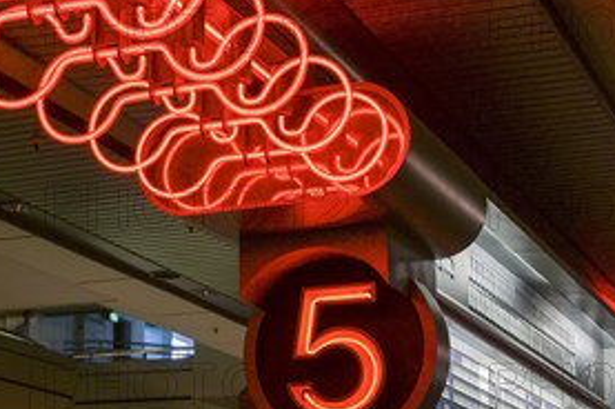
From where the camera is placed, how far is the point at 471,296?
845 cm

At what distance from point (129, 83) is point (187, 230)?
14.6 ft

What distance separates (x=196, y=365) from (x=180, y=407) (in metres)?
0.63

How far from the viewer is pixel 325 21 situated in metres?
5.66

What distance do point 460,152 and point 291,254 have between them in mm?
1310

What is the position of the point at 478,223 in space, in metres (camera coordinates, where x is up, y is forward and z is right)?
(-0.09, 6.60, 0.78)

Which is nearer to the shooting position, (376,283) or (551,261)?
(376,283)

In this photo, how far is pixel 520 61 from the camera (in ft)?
19.8

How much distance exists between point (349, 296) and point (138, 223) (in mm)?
3044

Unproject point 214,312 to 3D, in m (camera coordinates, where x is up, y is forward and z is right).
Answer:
(-0.90, 11.86, -0.78)

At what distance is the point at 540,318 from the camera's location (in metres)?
10.0

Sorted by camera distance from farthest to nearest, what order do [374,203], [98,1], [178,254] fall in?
[178,254], [374,203], [98,1]

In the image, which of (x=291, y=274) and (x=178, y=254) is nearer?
(x=291, y=274)

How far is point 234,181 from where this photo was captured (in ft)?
17.6

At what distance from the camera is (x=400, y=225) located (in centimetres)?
610

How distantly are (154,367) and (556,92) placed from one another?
551 inches

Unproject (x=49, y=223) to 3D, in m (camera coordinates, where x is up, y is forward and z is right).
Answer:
(-0.12, 9.06, -1.64)

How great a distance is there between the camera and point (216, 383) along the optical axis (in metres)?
19.1

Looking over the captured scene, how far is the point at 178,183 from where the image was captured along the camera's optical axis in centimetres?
545

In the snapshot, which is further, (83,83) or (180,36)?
(83,83)

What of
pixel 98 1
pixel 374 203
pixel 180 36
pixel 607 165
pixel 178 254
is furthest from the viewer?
pixel 178 254

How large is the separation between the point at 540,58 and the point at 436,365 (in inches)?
52.8

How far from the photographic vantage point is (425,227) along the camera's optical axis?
619 centimetres
